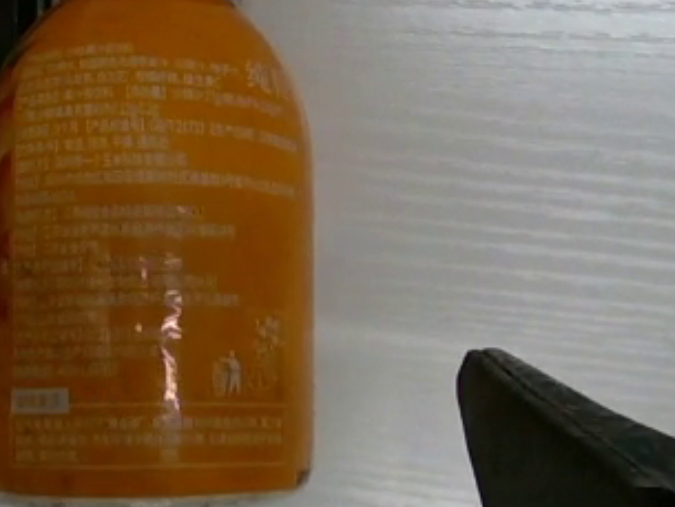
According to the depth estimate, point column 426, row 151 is 7.6 inches from the camera.
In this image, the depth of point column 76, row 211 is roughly 5.1 inches.
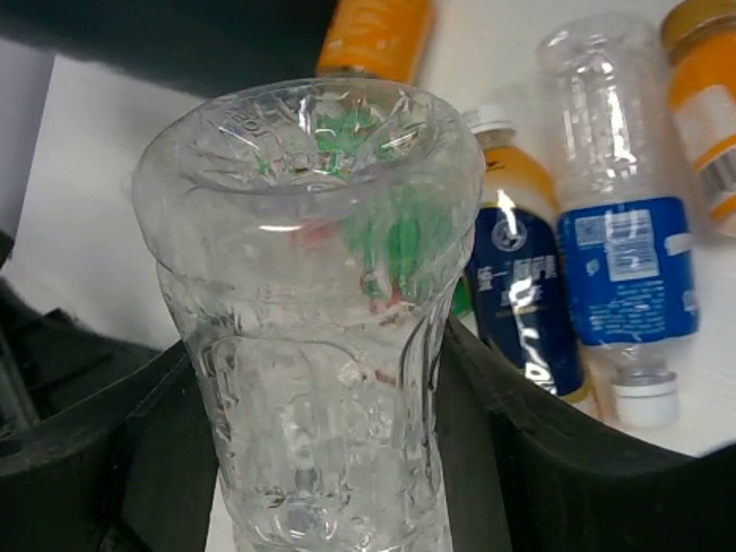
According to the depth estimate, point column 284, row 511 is 5.2 inches from the camera.
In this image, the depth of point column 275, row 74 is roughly 17.3 inches.
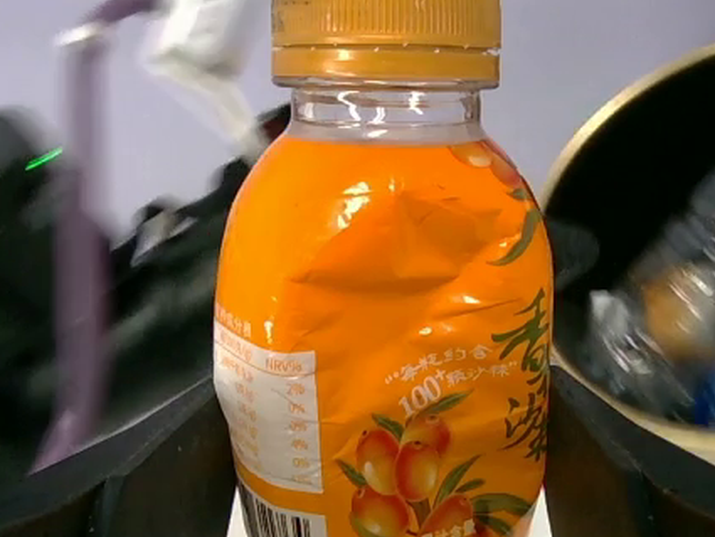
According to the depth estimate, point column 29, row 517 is 2.8 inches from the camera.
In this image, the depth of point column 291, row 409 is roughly 4.0 inches.
